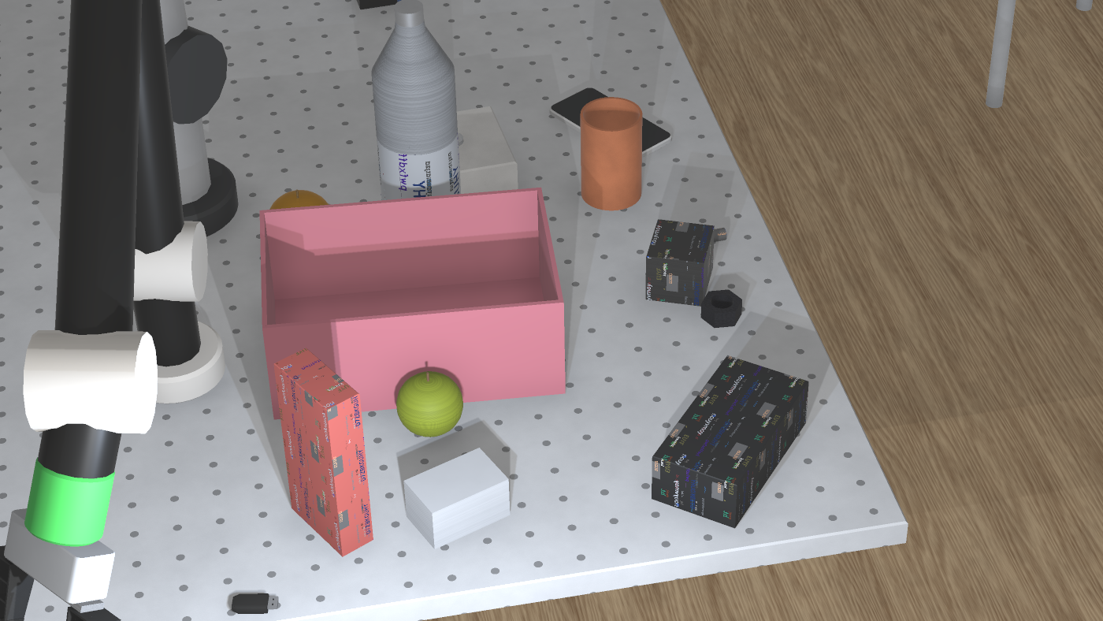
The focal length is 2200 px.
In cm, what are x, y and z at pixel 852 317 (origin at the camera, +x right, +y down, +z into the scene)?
(45.5, 1.1, 332.3)

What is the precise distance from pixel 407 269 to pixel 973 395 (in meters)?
1.109

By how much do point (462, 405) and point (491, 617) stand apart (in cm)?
70.6

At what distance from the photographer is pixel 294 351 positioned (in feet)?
7.207

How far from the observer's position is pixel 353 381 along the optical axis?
7.315 feet

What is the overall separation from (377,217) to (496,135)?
26.0cm

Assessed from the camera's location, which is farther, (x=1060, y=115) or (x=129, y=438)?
(x=1060, y=115)

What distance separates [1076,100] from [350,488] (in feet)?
6.914

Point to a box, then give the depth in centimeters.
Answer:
(729, 441), 212.6 centimeters

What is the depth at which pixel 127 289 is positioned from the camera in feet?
5.809

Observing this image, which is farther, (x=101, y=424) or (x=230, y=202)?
(x=230, y=202)

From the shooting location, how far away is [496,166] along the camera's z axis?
2.506m

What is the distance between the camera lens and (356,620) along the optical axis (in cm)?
204.8

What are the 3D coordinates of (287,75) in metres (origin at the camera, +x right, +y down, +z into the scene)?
(-0.331, -0.295, 2.760)

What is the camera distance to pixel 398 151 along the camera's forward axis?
92.36 inches

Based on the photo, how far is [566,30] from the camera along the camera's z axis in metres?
2.832

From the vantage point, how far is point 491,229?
93.50 inches

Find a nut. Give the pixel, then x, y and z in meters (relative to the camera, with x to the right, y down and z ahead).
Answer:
(721,308), at (0.181, -0.002, 2.346)

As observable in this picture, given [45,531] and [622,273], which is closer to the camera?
[45,531]
